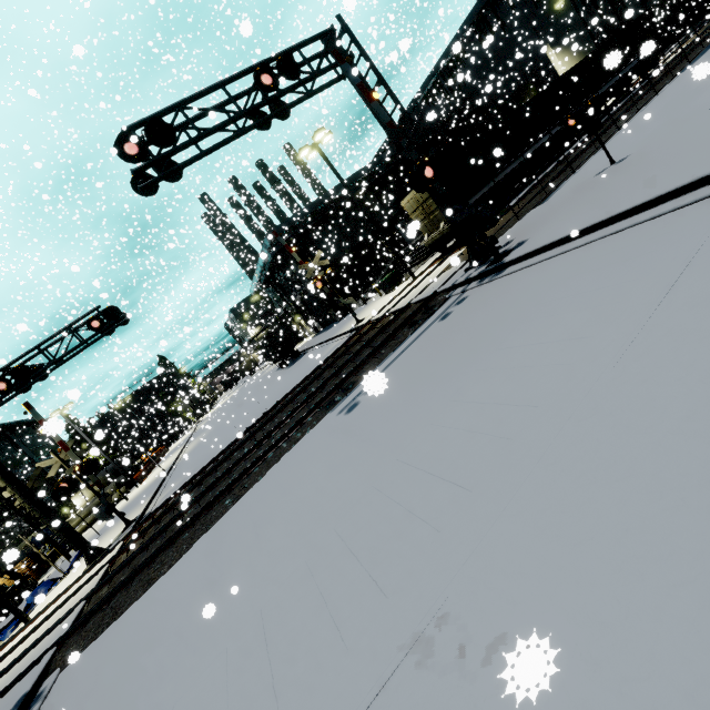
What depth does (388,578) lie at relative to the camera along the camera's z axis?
12.4 feet

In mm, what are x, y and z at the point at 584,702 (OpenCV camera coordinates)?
(1313, 1994, 2035)

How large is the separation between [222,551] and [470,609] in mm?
6299

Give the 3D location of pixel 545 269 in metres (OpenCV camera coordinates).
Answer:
(4.54, -2.05, 8.48)

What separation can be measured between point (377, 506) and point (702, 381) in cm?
386

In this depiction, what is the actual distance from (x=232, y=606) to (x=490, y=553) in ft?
14.3

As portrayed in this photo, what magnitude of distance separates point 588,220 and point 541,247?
45.2 inches

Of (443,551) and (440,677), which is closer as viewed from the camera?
(440,677)

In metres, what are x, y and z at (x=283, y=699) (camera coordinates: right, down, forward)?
(-0.69, 3.33, 3.43)

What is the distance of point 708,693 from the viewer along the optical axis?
5.80ft

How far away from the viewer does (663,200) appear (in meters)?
6.76

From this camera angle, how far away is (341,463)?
7.18 metres

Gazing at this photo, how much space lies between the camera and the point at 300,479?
26.0 feet

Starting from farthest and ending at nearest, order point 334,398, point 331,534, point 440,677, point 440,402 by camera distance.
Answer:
point 334,398 → point 440,402 → point 331,534 → point 440,677

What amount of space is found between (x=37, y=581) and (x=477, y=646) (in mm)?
33809

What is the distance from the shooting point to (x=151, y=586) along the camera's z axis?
8.76 meters

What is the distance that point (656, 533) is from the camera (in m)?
2.48

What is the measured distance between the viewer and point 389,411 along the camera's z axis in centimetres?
770

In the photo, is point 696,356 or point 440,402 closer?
point 696,356

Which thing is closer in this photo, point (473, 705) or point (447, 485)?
point (473, 705)

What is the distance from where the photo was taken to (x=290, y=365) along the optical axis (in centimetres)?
3516

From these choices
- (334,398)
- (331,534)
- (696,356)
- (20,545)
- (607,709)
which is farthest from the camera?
(20,545)

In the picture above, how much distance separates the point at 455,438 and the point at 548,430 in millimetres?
1374
